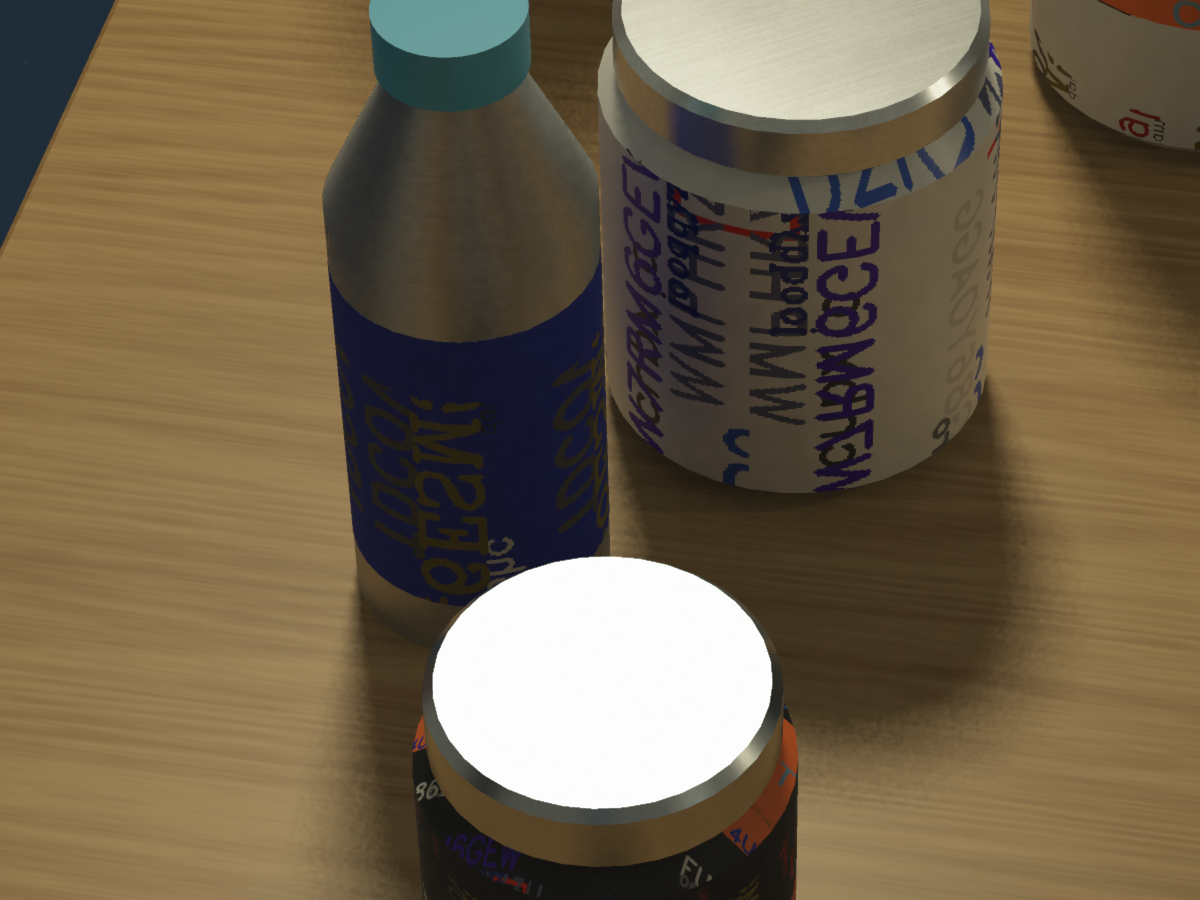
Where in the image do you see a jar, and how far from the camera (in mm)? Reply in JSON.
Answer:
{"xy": [798, 231], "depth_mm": 820}

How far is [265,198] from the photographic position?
3.132ft

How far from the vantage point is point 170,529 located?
0.878 meters

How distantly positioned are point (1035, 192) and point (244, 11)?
8.00 inches

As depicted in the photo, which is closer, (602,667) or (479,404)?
(602,667)

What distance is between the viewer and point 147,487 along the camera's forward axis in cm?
88.7

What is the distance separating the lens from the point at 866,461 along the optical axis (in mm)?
869

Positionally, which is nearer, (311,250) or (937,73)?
(937,73)

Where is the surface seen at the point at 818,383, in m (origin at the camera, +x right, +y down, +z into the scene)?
(0.046, -0.014, 0.850)

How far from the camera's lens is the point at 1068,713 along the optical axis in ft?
2.735

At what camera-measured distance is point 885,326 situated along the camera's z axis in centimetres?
84.3

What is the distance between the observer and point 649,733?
2.298 ft

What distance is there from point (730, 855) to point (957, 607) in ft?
0.537

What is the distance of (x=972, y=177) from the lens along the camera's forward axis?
83.4cm

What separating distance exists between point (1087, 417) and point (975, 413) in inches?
0.97

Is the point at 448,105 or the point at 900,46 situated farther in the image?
the point at 900,46

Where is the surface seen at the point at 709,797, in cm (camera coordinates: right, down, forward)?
(1.9, 5.9, 69.3)

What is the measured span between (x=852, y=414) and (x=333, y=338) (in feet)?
0.428
